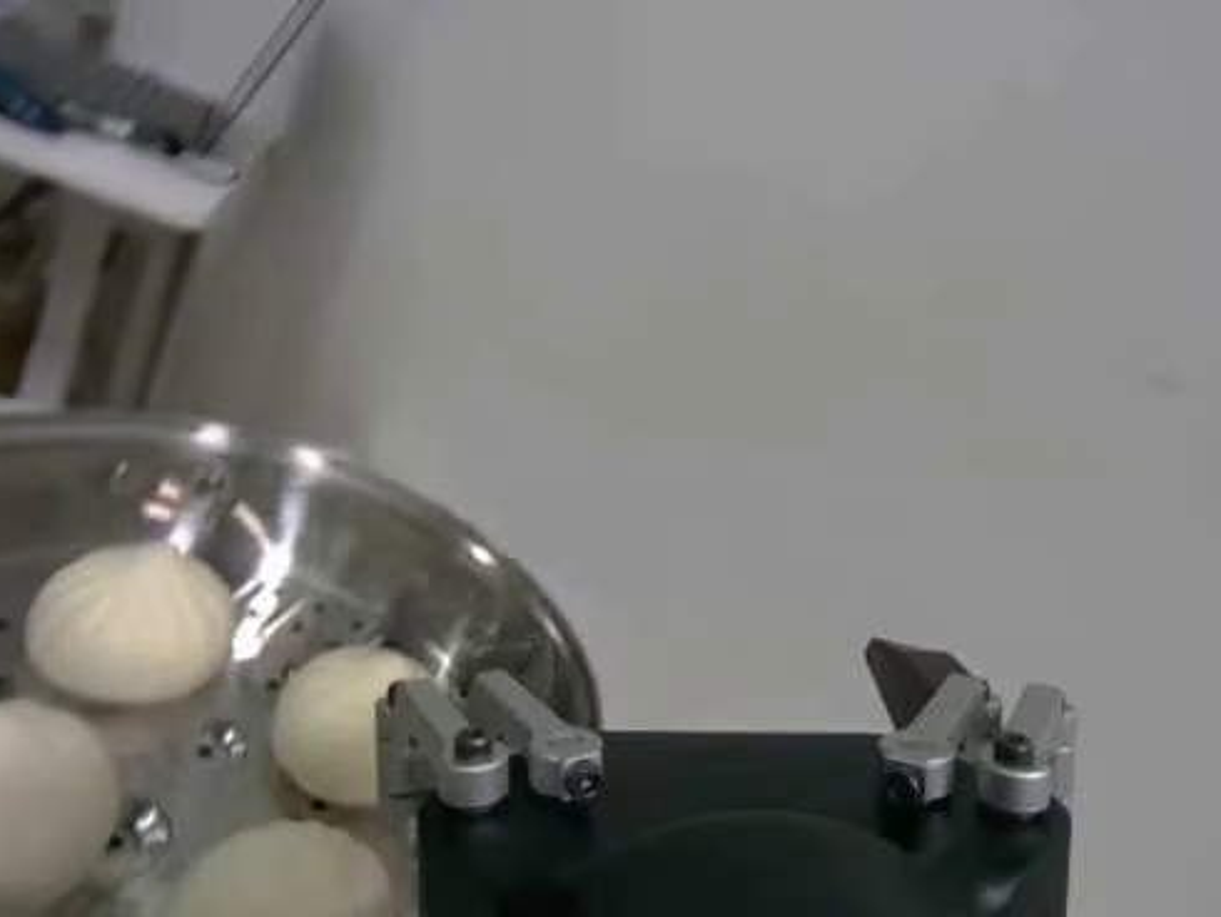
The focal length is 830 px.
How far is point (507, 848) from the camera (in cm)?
13.8
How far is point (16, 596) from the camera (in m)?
0.351
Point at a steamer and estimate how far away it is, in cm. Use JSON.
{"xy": [372, 527], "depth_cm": 46.2}
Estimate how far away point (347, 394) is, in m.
1.049
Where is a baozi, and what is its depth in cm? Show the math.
Location: (130, 619)
Edge pixels: (129, 544), (129, 706)
Size in the image = 706 - 544 = 162 px
True size ≈ 7.1 cm
Depth = focal length * true size / size in the image = 830 * 7.1 / 162 = 36.4 cm
